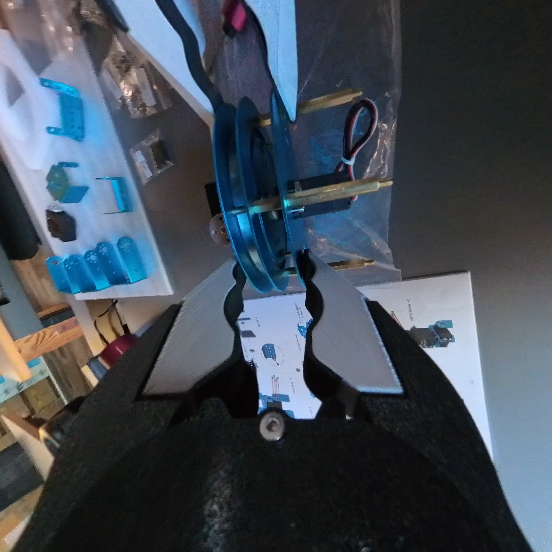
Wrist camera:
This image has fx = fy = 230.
1. Which one's nearer, the surface at x=533, y=79 or the surface at x=50, y=317? Format: JSON
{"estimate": "surface at x=533, y=79"}
2. Kindly provide the distance between the surface at x=406, y=3 and the surface at x=475, y=534. In mm, please. Format: JSON
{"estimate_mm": 250}
3. Give me the range from the camera to the surface at x=475, y=534. In mm, please. Format: JSON
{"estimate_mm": 38}
4. Say the depth of the surface at x=406, y=3. In mm, please. Format: JSON
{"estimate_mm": 149}
